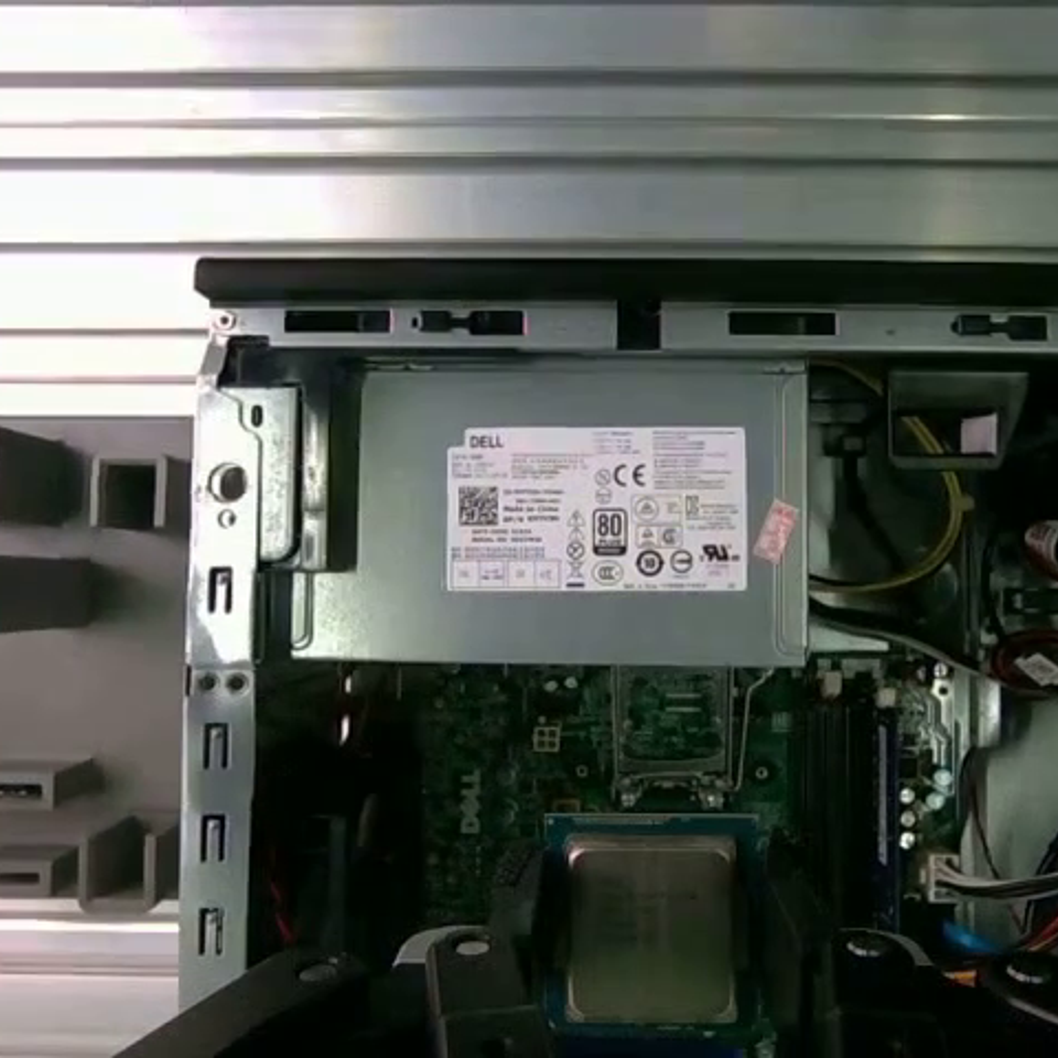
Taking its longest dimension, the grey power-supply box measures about 12 centimeters.
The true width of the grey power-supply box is 8 centimeters.
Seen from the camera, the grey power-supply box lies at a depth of 23 centimeters.
